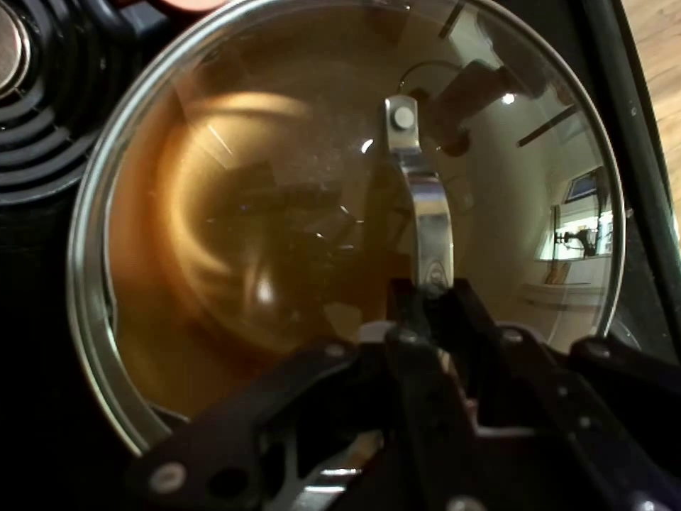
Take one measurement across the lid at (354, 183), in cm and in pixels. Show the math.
Real size ~ 20.9 cm
Endpoints: (72, 234), (606, 139)
Size in pixels = sqrt((606 - 72)**2 + (234 - 139)**2) = 542 px
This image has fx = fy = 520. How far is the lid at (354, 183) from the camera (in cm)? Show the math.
Distance = focal length * real size / size in pixels = 520 * 20.9 / 542 = 20.1 cm
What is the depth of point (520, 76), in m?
0.21
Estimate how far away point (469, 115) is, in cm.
22.6
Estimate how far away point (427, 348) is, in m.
0.12
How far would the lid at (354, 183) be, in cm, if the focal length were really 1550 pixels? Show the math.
Distance = focal length * real size / size in pixels = 1550 * 20.9 / 542 = 59.8 cm
